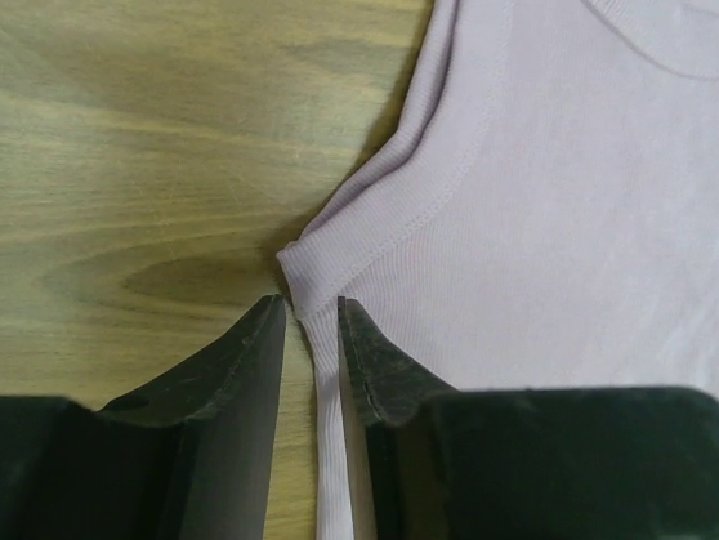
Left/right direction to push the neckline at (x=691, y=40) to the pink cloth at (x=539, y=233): left.
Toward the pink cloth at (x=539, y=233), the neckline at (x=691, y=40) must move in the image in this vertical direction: down.
